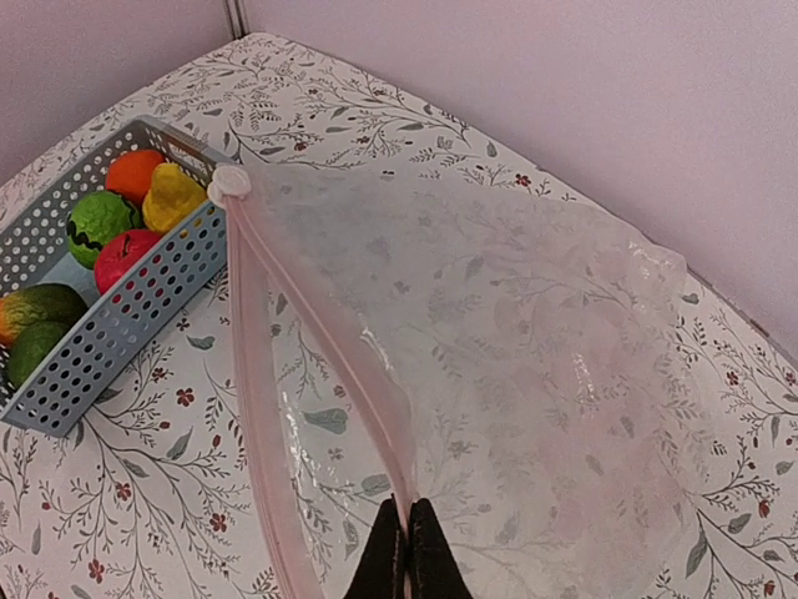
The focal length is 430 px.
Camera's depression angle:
58 deg
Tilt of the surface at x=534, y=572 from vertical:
90 deg
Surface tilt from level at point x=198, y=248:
86 deg
